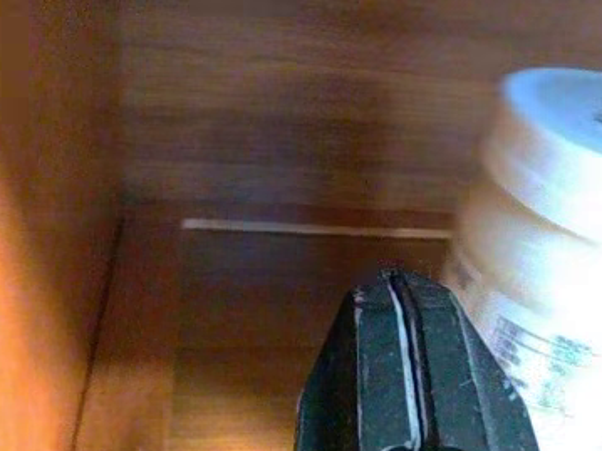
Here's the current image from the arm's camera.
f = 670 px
Operator: Looking at this photo, what's the depth of the spot at 185,332?
Robot: 21.6 cm
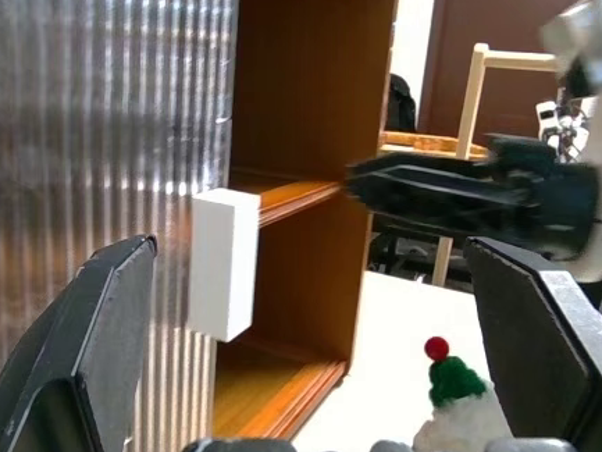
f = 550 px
Operator: Looking at this photo, what's the depth of the spot at 214,149?
Robot: 26.4 cm
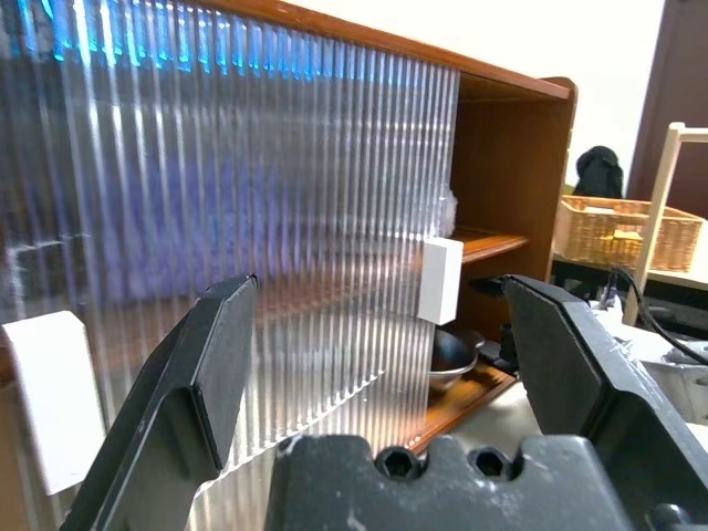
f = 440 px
Operator: Looking at this photo, what's the depth of the spot at 620,416?
Robot: 6.9 cm
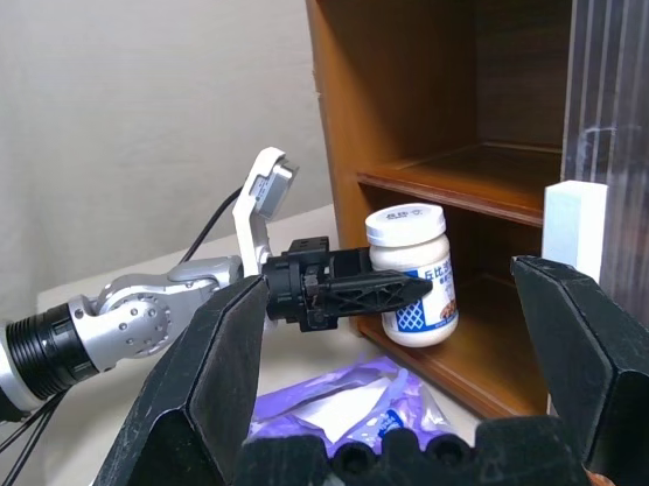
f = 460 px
Operator: Looking at this photo, what's the depth of the spot at 130,279?
Robot: 30.8 cm
